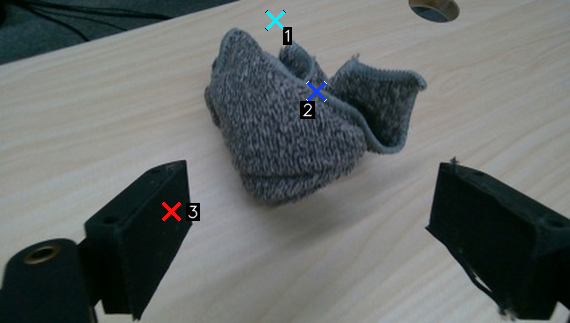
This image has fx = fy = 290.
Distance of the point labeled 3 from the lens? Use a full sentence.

Looking through the camera, the point labeled 3 is about 85 mm away.

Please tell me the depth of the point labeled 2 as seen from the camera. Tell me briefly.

The camera depth at the point labeled 2 is 146 mm.

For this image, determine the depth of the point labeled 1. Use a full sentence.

Measured from the camera, the point labeled 1 is 268 mm away.

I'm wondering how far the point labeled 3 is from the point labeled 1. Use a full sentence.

The distance of the point labeled 1 from the point labeled 3 is about 235 mm.

